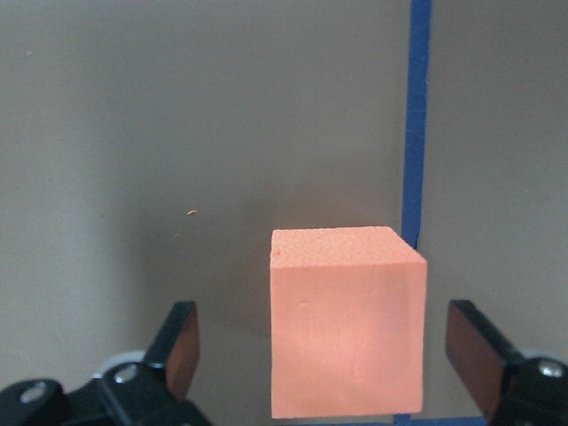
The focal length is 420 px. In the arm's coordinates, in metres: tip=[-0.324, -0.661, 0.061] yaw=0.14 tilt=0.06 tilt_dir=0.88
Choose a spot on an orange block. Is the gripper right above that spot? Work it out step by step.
Orange block: at (348, 286)
Going straight down, the gripper lands at: (321, 312)
Gap right in the picture: about 0.010 m
Gap up in the picture: about 0.011 m
Picture right, in the arm's axes = (cos(yaw), sin(yaw)) = (cos(0.14), sin(0.14)) = (0.990, 0.140)
Picture up, in the arm's axes = (-sin(yaw), cos(yaw)) = (-0.140, 0.990)
Move = gap right * picture right + gap up * picture up = 0.010 * (0.990, 0.140) + 0.011 * (-0.140, 0.990) = (0.008, 0.012) m
New position = tip + move = (-0.324, -0.661) + (0.008, 0.012) = (-0.316, -0.649) m
Distance to move = sqrt(0.008^2 + 0.012^2) = 0.014 m
Lined up (within 0.02 m)? 0.014 < 0.02, so yes
